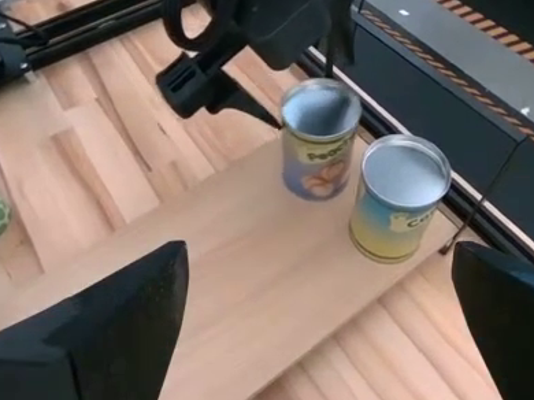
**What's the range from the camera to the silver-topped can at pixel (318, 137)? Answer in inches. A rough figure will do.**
roughly 14in

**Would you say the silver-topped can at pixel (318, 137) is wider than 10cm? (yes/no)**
no

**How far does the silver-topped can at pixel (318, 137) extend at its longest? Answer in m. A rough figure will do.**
roughly 0.12m

